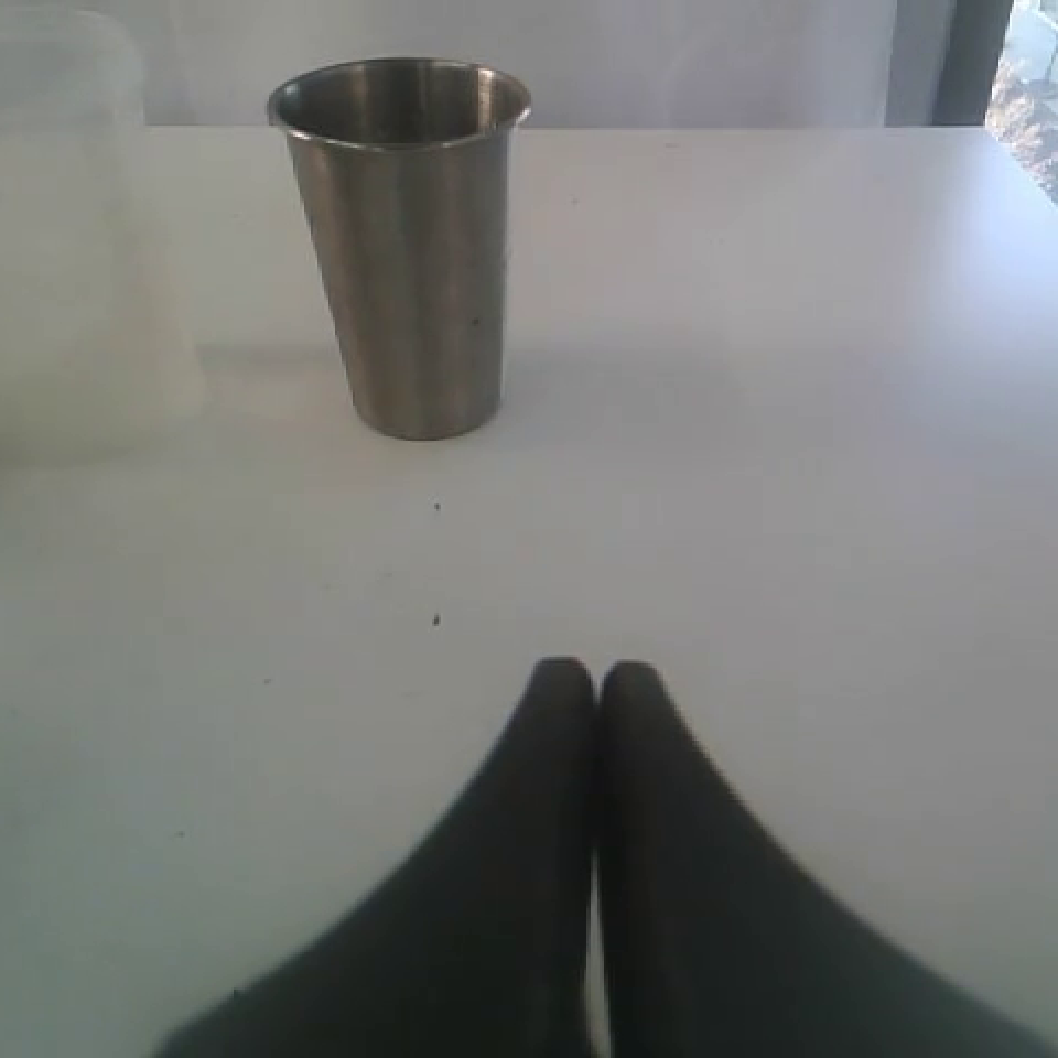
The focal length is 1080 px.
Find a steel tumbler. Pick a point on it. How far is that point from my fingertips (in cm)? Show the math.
Where the fingertips would meet: at (598, 783), depth: about 12.0 cm
Steel tumbler: at (408, 245), depth: about 36.7 cm
Forward = object depth - fingertip depth = 36.7 - 12.0 = 24.7 cm
Right of the fingertips: about -6.1 cm
Down from the fingertips: about -11.2 cm
Distance = sqrt(forward^2 + right^2 + down^2) = sqrt(24.7^2 + (-6.1)^2 + (-11.2)^2) = 27.8 cm
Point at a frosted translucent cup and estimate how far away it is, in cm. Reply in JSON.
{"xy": [38, 245], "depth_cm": 36.4}
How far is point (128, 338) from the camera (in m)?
0.403
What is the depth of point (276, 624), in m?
0.347
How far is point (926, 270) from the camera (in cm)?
55.6
